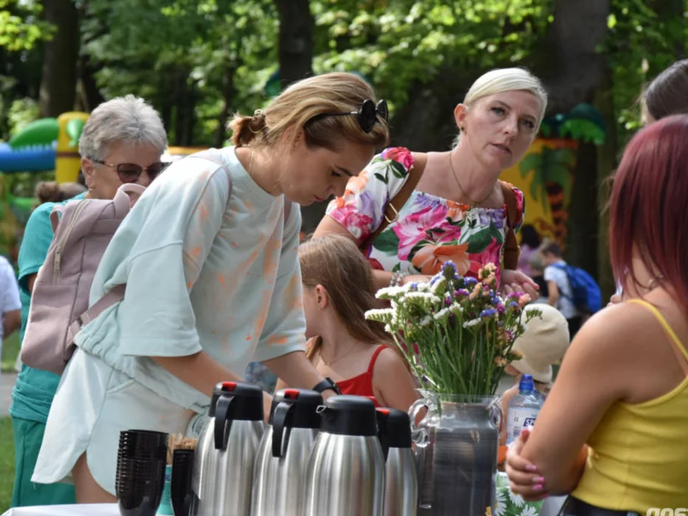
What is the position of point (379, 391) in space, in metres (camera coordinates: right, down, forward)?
(0.12, 0.44, 4.09)

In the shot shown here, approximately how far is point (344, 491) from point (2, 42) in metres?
24.1

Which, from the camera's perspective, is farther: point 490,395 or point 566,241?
point 566,241

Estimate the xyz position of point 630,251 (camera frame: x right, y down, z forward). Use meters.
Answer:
(0.52, -0.01, 2.24)

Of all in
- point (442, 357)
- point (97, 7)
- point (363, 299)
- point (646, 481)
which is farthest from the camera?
point (97, 7)

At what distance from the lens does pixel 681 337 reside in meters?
2.17

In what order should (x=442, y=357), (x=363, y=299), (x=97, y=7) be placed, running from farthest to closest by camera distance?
(x=97, y=7), (x=363, y=299), (x=442, y=357)

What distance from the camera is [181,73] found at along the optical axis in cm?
2765

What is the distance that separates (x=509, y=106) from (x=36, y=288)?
157 cm

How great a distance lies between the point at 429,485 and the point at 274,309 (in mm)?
738

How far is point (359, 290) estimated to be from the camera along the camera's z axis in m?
4.09

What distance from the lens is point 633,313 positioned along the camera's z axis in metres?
2.16

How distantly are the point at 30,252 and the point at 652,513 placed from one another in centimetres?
272

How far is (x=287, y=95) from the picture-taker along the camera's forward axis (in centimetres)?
297

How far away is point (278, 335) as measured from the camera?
3400 mm

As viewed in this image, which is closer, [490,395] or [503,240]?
[490,395]

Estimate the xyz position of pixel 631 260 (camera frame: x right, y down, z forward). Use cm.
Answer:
(52, 0, 224)

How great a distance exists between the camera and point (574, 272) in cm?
1424

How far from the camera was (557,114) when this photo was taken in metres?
15.1

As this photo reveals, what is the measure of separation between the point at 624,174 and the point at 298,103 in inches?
37.0

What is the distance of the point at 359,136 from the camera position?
2904mm

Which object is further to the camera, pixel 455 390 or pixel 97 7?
pixel 97 7

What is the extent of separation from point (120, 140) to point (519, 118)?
4.51ft
